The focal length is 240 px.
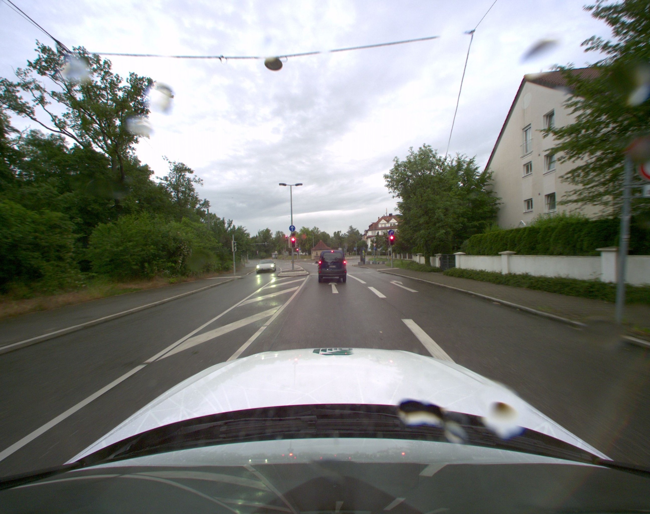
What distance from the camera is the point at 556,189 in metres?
15.6

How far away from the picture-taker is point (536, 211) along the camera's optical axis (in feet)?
57.1

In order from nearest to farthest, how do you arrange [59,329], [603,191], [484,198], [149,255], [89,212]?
[59,329] < [603,191] < [149,255] < [484,198] < [89,212]

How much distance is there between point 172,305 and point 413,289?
952 cm

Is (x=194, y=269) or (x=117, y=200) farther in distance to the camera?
(x=117, y=200)

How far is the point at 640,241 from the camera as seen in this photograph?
7006 mm

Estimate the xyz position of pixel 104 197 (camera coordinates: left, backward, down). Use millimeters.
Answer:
(22750, -24608, -5825)

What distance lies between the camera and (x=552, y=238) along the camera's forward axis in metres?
9.45

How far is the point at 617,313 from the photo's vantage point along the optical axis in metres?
4.79

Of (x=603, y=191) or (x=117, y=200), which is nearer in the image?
(x=603, y=191)

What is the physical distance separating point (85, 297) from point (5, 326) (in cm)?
466

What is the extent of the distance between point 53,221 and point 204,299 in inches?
291

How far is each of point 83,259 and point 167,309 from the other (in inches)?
383

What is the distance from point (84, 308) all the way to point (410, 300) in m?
11.7

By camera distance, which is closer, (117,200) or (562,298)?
(562,298)

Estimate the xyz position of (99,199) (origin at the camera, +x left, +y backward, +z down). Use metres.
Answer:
(22.81, -24.09, -5.46)

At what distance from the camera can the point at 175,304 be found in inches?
363

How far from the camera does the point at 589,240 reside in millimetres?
8114

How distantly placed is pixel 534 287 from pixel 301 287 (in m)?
9.38

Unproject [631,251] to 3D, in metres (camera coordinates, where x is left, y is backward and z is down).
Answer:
(-8.91, -7.17, -0.11)

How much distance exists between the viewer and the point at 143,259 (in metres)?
16.0

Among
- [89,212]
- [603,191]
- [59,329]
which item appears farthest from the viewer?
[89,212]

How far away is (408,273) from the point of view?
56.3 ft
